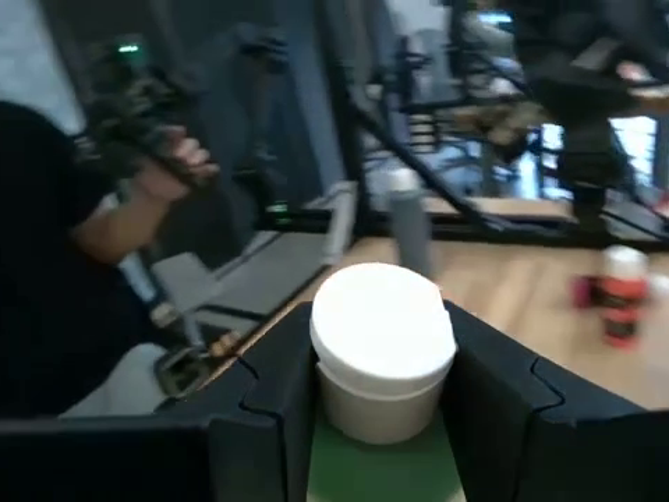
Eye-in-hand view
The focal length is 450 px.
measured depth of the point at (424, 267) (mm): 626
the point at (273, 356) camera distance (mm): 77
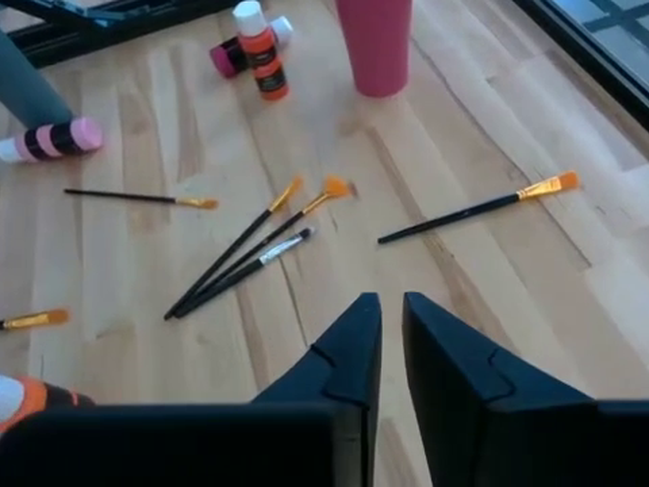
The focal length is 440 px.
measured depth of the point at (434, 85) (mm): 463
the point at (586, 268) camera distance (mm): 331
